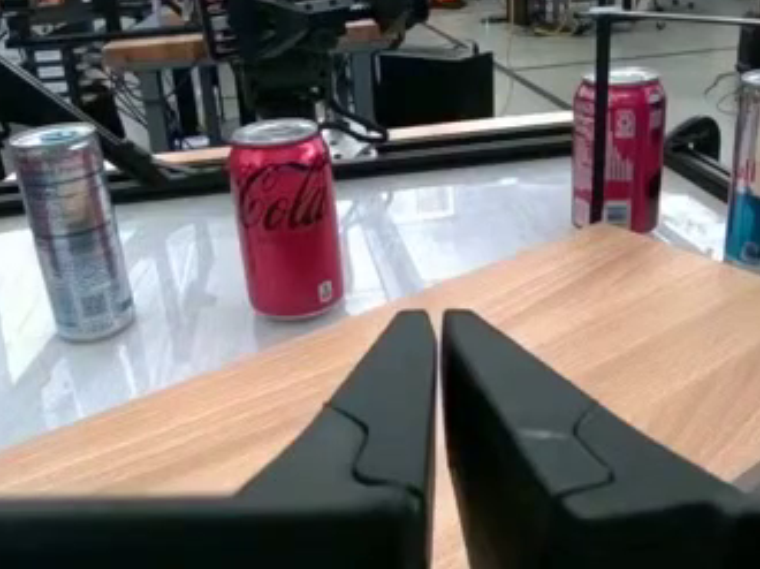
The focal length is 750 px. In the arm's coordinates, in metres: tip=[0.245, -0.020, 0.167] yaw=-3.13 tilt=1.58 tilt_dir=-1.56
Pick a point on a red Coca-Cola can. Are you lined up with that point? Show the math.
Red Coca-Cola can: pixel (279, 164)
Where the gripper would land if lowered straight down: below the image
Gap right in the image ≈ -0.063 m
Gap up in the image ≈ 0.346 m
Image right, in the arm's axes = (cos(yaw), sin(yaw)) = (cos(-3.13), sin(-3.13)) = (-1.000, -0.012)
Image up, in the arm's axes = (-sin(yaw), cos(yaw)) = (0.012, -1.000)
Move = gap right × image right + gap up × image up = -0.063 × (-1.000, -0.012) + 0.346 × (0.012, -1.000) = (0.067, -0.345) m
Target = tip + move = (0.245, -0.020) + (0.067, -0.345) = (0.312, -0.365) m
Distance to move = √(0.067² + (-0.345)²) = 0.351 m
Lined up (within 0.02 m)? 0.351 ≥ 0.02, so no
